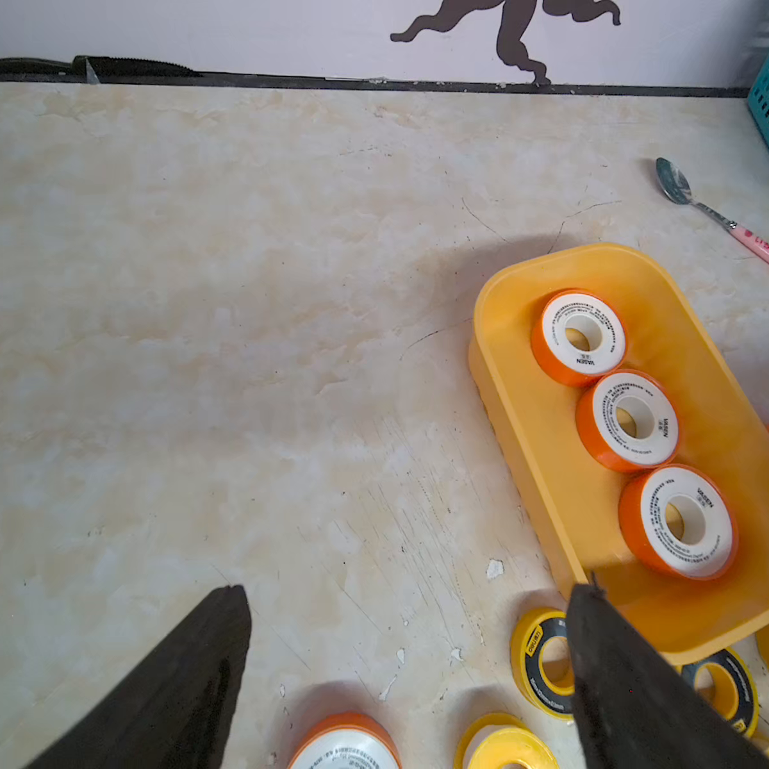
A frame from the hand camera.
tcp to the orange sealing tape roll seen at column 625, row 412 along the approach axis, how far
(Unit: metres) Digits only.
0.227

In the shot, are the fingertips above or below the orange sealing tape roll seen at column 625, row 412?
below

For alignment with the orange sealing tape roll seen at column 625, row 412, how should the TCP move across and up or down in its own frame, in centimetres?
18.1 right, then 9.3 down

